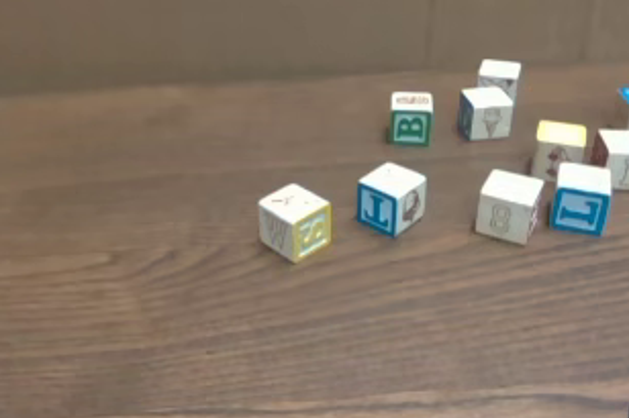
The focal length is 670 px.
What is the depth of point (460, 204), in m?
0.427
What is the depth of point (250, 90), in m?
0.596
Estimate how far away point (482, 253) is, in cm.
38.5
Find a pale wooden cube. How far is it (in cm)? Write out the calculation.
Location: (509, 192)
Edge pixels: (501, 239), (516, 174)
Size in the image = sqrt((516 - 501)**2 + (239 - 174)**2) = 67 px
Real size ~ 4.0 cm
Depth = focal length * real size / size in the image = 670 * 4.0 / 67 = 40.0 cm
